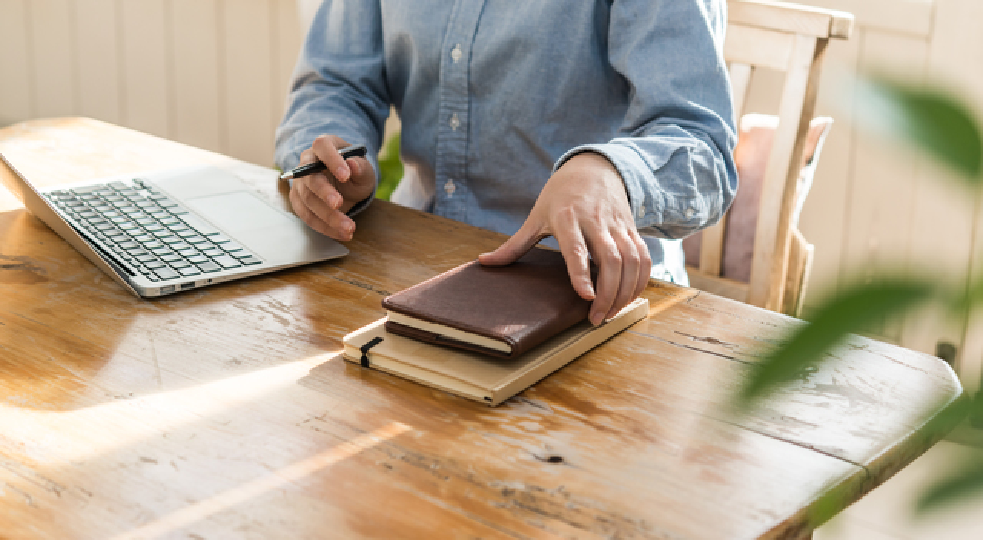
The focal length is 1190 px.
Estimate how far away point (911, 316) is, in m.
0.448
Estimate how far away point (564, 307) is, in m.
0.915
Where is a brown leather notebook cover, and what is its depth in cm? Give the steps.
Location: (493, 304)
Edge pixels: (386, 309), (587, 301)
Size in the image = sqrt((587 - 386)^2 + (309 - 301)^2) = 201 px
Actual size ≈ 15.5 cm
Depth = focal length * actual size / size in the image = 1190 * 15.5 / 201 = 91.8 cm
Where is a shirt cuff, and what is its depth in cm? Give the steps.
Location: (647, 192)
Edge pixels: (584, 144), (696, 229)
Size in the image = sqrt((696 - 584)^2 + (229 - 144)^2) = 141 px
Actual size ≈ 12.6 cm
Depth = focal length * actual size / size in the image = 1190 * 12.6 / 141 = 106.3 cm
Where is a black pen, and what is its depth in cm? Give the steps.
Location: (320, 166)
Edge pixels: (280, 178), (364, 148)
Size in the image = sqrt((364 - 280)^2 + (178 - 148)^2) = 89 px
Actual size ≈ 9.1 cm
Depth = focal length * actual size / size in the image = 1190 * 9.1 / 89 = 121.7 cm
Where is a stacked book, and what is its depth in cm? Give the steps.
Location: (486, 329)
Edge pixels: (344, 350), (645, 304)
Size in the image = sqrt((645 - 344)^2 + (350 - 304)^2) = 304 px
Actual size ≈ 23.0 cm
Depth = focal length * actual size / size in the image = 1190 * 23.0 / 304 = 90.0 cm
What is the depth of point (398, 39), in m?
1.398
